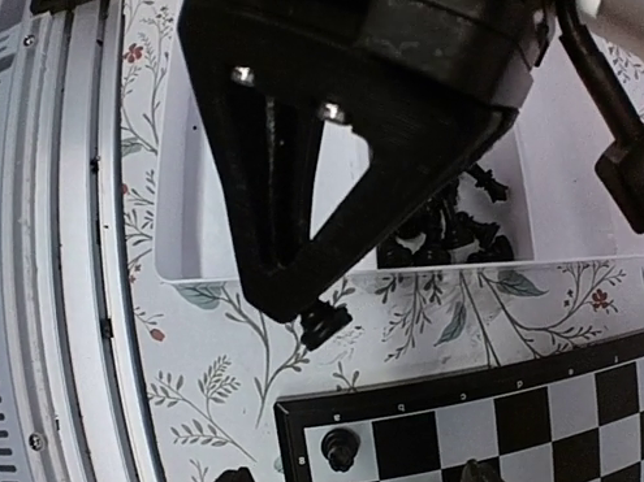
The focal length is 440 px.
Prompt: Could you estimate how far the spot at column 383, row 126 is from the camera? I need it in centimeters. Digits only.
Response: 7.1

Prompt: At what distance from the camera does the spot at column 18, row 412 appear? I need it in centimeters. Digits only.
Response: 21.2

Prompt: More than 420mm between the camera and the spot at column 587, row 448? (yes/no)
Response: No

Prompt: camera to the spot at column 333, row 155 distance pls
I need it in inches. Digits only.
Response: 9.5

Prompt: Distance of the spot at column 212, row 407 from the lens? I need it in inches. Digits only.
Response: 8.6

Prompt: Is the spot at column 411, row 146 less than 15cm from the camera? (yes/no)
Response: Yes

